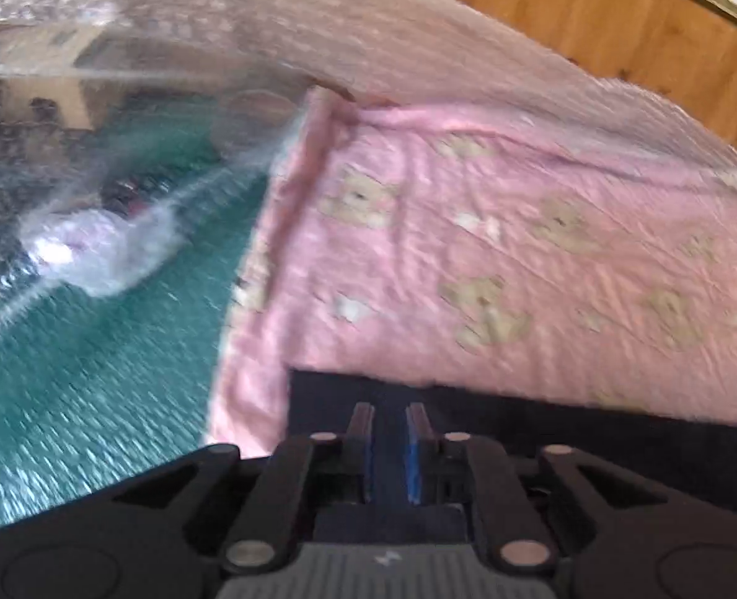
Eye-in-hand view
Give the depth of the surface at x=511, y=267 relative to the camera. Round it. Roughly 33 cm.
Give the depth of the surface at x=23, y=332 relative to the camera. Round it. Roughly 25 cm.
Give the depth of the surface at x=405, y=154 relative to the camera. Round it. Roughly 38 cm.
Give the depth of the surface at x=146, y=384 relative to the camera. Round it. Roughly 25 cm.
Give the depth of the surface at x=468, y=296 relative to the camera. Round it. Roughly 31 cm.
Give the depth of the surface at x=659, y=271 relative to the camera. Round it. Roughly 35 cm.
